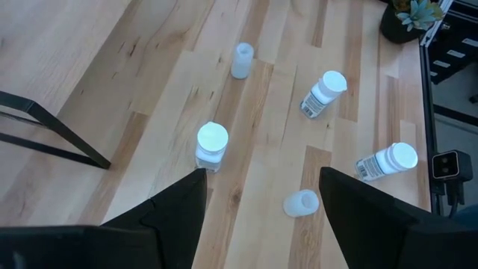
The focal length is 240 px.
the white bottle at (327, 89) width (real): 4 centimeters
Distance (the white bottle at (327, 89), the labelled bottle at (213, 137)): 19 centimeters
estimated depth of the white bottle at (327, 89): 37 centimeters
the labelled bottle at (213, 137) distance from viewpoint: 30 centimeters
length (the white bottle at (327, 89)): 9 centimeters
